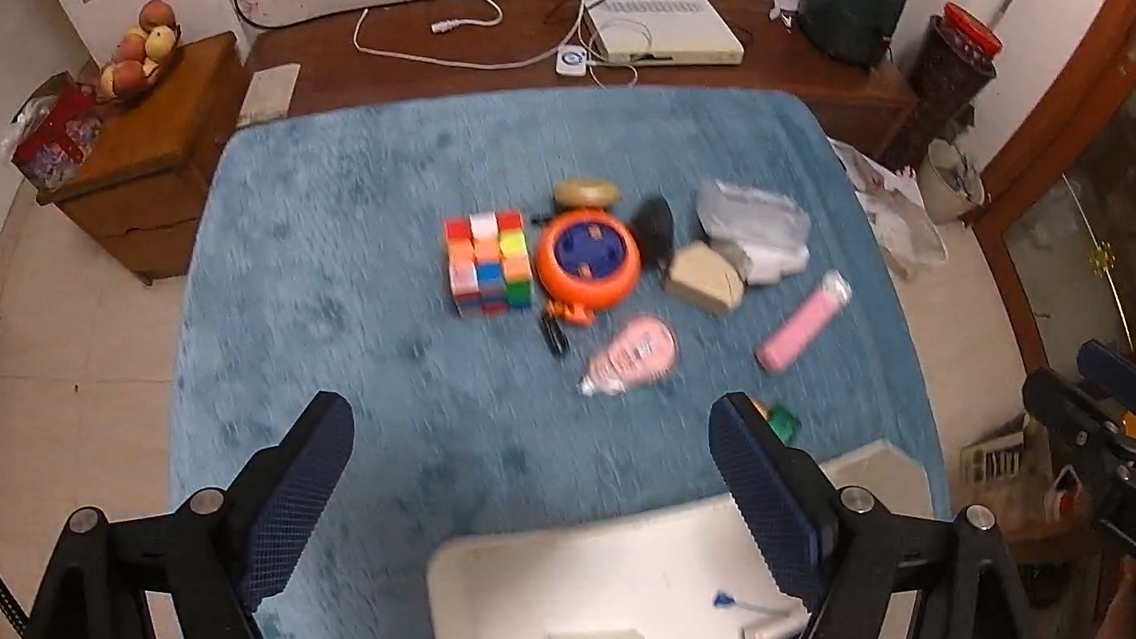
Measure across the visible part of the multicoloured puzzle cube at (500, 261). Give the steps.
True size: about 5.4 cm
Edges: (449, 268), (529, 258)
Apparent size = sqrt((529 - 449)^2 + (268 - 258)^2) = 81 px
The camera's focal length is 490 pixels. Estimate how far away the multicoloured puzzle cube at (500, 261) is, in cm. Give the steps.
Distance = focal length * true size / apparent size = 490 * 5.4 / 81 = 32.7 cm
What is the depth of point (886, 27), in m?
0.856
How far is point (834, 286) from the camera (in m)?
0.345
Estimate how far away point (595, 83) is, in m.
0.899
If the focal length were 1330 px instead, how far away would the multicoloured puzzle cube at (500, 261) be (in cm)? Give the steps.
Distance = focal length * true size / apparent size = 1330 * 5.4 / 81 = 88.7 cm
